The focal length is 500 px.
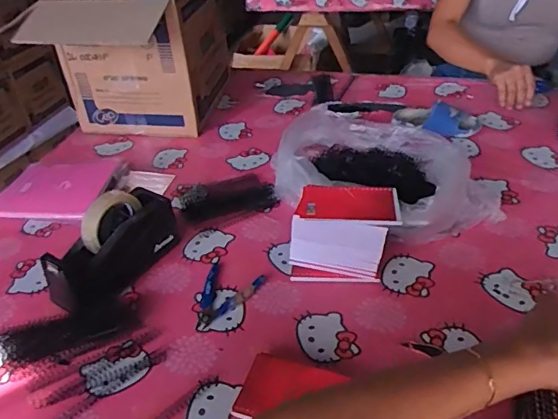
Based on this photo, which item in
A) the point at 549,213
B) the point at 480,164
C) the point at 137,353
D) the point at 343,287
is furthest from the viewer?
the point at 480,164

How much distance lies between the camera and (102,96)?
115.7 cm

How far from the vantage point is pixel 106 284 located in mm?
739

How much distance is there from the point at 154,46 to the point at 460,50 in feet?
2.77

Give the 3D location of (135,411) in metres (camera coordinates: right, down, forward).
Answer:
(-0.172, 0.242, 0.593)

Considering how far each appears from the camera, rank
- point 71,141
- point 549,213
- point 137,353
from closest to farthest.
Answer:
point 137,353
point 549,213
point 71,141

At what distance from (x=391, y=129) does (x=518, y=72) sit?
1.165ft

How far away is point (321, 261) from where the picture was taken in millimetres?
747

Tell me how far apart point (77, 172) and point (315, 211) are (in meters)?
0.52

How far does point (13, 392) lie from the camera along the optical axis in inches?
24.74

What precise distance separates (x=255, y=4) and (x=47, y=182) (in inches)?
68.01

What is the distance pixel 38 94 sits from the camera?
7.731ft

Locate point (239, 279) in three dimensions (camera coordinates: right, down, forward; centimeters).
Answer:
(-6.1, 10.7, 75.6)

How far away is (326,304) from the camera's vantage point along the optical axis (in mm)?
710

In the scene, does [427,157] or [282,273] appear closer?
[282,273]

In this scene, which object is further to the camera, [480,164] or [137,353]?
[480,164]

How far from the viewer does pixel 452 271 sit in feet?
2.45

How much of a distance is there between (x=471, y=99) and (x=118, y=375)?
1016 mm

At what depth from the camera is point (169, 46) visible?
1.02m

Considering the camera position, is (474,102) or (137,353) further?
(474,102)

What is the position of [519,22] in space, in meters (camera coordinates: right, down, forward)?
(0.643, -0.501, 1.333)

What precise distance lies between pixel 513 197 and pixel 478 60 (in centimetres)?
64.5

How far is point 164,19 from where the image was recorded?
3.190 feet
